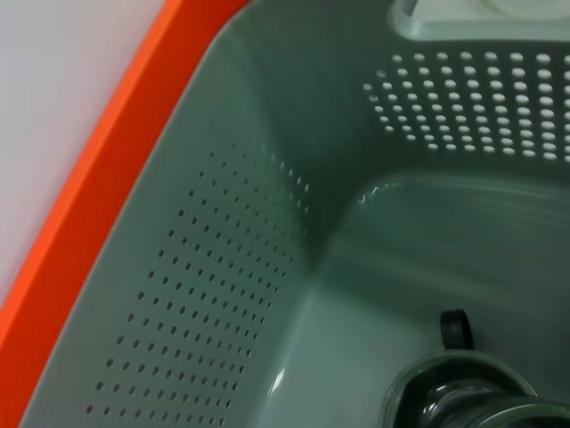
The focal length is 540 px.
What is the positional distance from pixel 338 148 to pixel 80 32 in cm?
15.5

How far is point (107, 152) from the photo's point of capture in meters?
0.204

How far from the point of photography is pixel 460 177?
1.066 ft

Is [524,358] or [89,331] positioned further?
[524,358]

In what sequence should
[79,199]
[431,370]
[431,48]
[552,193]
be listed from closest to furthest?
[79,199] → [431,48] → [431,370] → [552,193]

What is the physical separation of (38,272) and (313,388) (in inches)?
7.36

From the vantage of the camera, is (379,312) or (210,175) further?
(379,312)

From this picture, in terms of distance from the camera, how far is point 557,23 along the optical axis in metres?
0.203

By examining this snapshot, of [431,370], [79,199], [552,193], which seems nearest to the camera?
[79,199]

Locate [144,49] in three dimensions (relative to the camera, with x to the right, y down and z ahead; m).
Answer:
(-0.051, -0.064, 0.209)

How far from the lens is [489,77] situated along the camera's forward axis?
237 millimetres

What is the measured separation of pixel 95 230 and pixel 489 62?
0.570ft

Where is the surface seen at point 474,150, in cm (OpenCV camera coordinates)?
(10.6, -3.7, 29.7)

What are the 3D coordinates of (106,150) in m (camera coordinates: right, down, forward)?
(-0.064, -0.025, 0.203)

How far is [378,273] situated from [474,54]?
14.7cm

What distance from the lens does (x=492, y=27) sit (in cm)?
21.4

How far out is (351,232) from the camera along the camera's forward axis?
1.140ft

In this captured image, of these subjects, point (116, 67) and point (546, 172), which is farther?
point (546, 172)

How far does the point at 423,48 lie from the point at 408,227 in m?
0.128

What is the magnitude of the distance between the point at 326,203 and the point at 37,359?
0.610 ft

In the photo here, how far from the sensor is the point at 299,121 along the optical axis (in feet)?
0.924

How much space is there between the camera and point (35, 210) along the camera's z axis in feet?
0.670

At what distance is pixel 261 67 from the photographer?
9.74 inches
